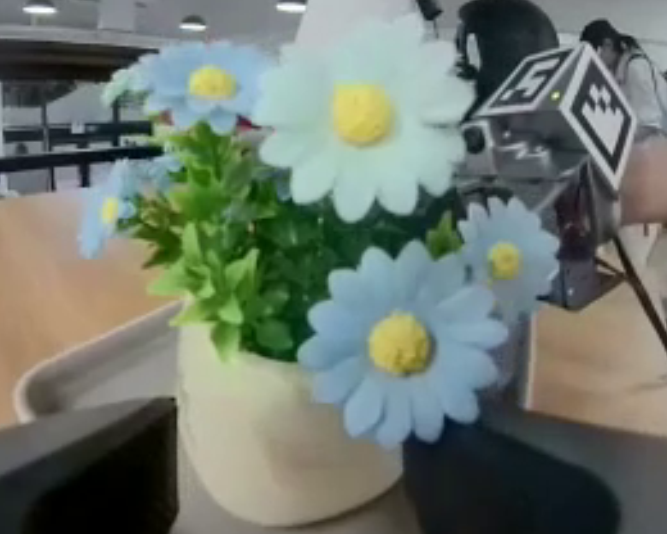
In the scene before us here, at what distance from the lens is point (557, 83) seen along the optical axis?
195 millimetres

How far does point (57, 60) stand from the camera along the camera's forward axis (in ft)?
1.82

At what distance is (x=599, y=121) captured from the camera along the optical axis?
19.3 centimetres

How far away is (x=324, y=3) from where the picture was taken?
1.484ft

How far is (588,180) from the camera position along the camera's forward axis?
0.19 m

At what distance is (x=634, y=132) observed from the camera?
21.6 cm

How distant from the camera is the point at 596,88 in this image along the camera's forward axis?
19.6cm

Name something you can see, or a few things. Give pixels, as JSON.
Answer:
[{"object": "pot", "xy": [291, 435]}]
